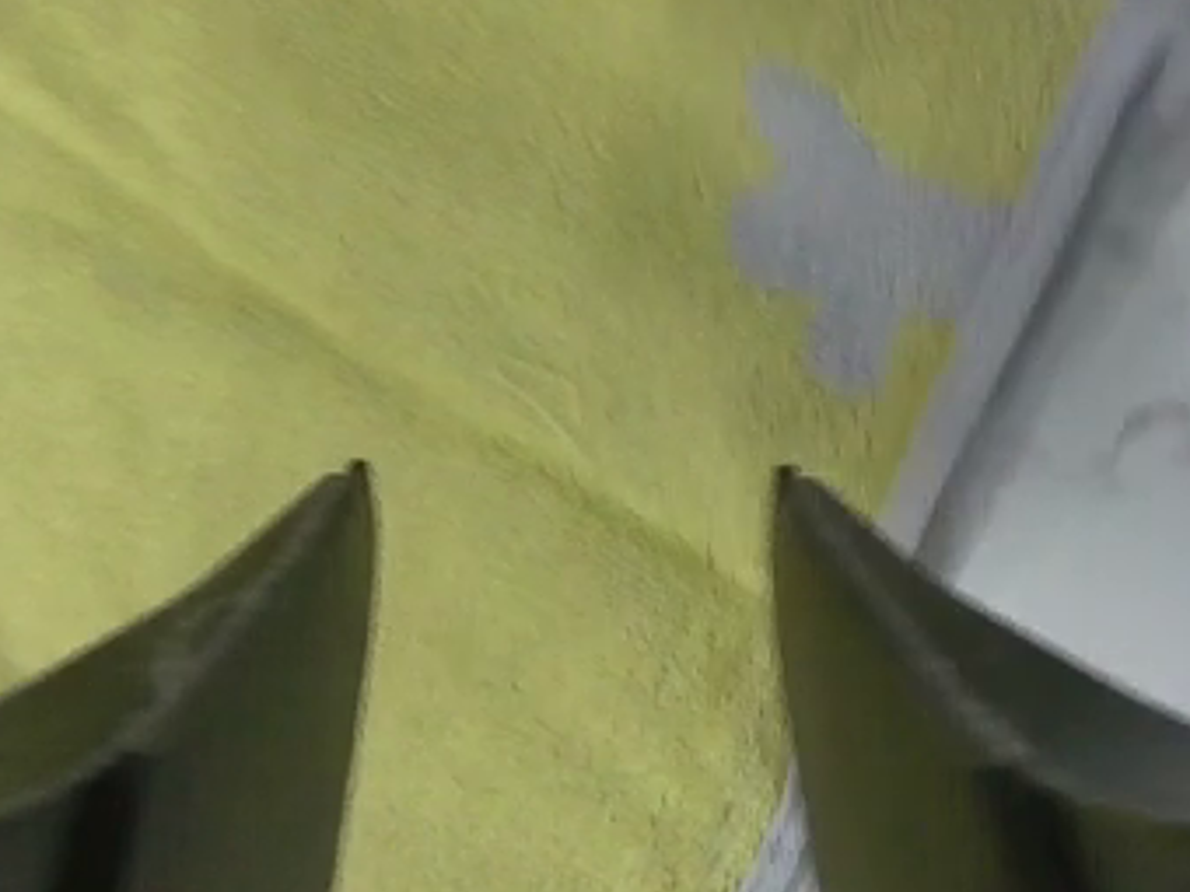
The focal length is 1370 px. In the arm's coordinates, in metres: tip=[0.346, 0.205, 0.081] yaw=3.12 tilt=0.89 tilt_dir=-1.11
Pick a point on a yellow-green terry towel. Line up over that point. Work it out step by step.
Yellow-green terry towel: pixel (355, 89)
Where the gripper would land: (766, 426)
Offset right in the image ≈ -0.074 m
Offset up in the image ≈ 0.051 m
Image right, in the arm's axes = (cos(yaw), sin(yaw)) = (cos(3.12), sin(3.12)) = (-1.000, 0.022)
Image up, in the arm's axes = (-sin(yaw), cos(yaw)) = (-0.022, -1.000)
Move = offset right × image right + offset up × image up = -0.074 × (-1.000, 0.022) + 0.051 × (-0.022, -1.000) = (0.073, -0.053) m
Target = tip + move = (0.346, 0.205) + (0.073, -0.053) = (0.419, 0.152) m
Distance to move = √(0.073² + (-0.053)²) = 0.090 m
Lined up before moving (within 0.02 m)? 0.090 ≥ 0.02, so no
